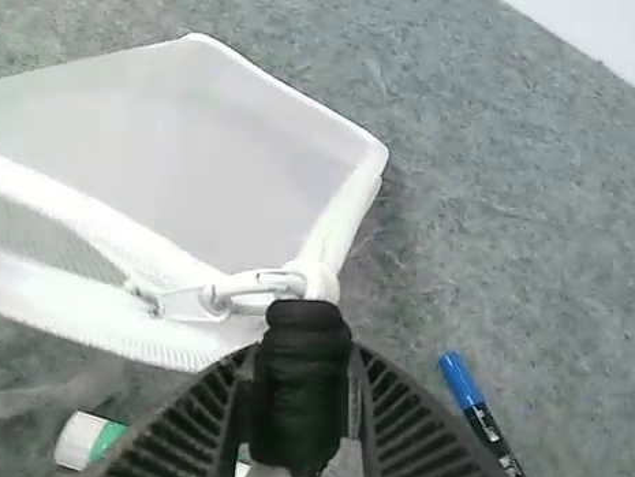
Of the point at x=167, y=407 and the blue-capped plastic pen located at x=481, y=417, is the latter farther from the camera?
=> Yes
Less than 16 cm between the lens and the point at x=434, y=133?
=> No
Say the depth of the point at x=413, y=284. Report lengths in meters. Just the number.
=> 0.293
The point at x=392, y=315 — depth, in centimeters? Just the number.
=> 28.5
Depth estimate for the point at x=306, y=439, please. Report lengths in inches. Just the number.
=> 4.9
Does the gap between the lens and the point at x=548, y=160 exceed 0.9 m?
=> No
